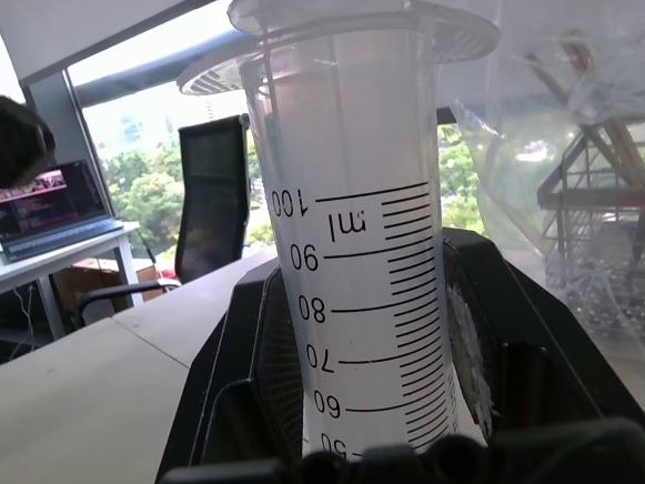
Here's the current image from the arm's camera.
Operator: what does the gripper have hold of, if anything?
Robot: it's holding a clear plastic syringe-like tube with black ml markings.
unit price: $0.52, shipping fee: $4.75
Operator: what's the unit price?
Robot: $0.52
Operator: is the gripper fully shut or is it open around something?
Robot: it's partly open, with its black fingers on either side of an object.
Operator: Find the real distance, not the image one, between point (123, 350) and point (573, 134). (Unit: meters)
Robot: 0.467
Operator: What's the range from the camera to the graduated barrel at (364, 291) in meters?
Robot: 0.083
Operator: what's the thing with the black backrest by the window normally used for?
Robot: sitting on
